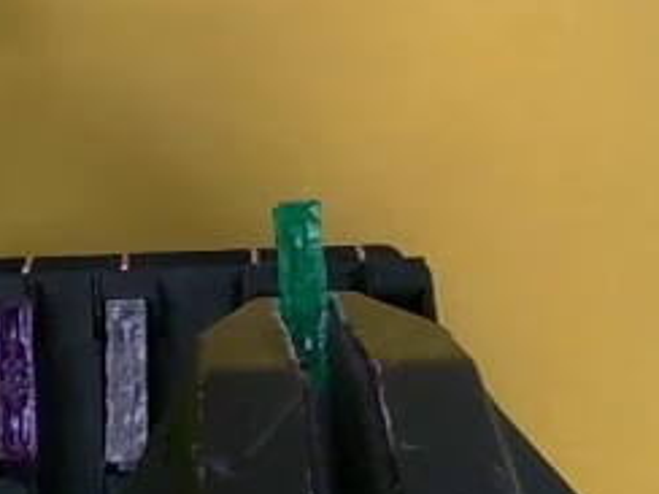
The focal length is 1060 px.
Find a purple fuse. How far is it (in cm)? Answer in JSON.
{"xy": [12, 317], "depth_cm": 13.4}
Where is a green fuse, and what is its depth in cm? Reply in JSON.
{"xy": [295, 217], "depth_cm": 10.7}
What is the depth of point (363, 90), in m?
0.169
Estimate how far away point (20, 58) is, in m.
0.167
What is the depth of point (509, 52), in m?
0.174
